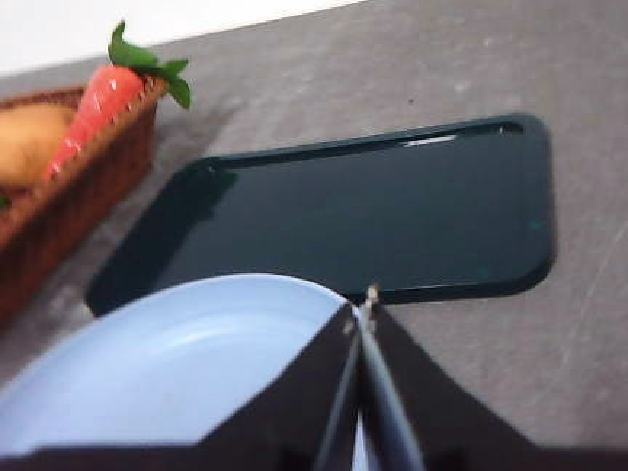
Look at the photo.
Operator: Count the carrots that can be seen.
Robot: One
Operator: whether the blue plate at (x=147, y=385) is farther from the viewer than pixel (x=569, y=141)
(Y/N)
Robot: N
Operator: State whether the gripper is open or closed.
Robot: The gripper is closed.
Operator: is the camera less than 200 millimeters away from the dark tray at (x=349, y=211)
(Y/N)
Robot: N
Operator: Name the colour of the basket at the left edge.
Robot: Brown
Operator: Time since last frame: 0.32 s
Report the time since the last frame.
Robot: 0.32 s
